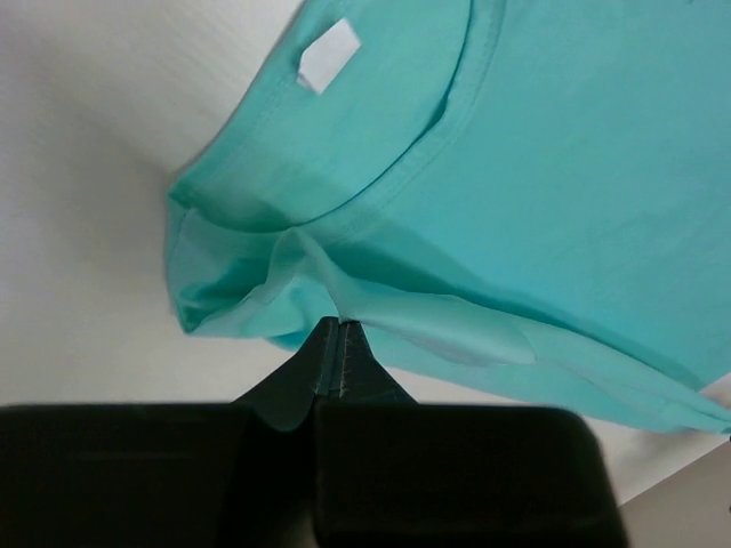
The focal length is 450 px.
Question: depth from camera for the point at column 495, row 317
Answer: approx. 313 millimeters

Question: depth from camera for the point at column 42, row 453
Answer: approx. 32 millimeters

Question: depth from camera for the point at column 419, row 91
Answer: approx. 200 millimeters

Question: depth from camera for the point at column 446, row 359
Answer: approx. 327 millimeters

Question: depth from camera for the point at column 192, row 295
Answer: approx. 229 millimeters

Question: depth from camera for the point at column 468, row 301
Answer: approx. 301 millimeters

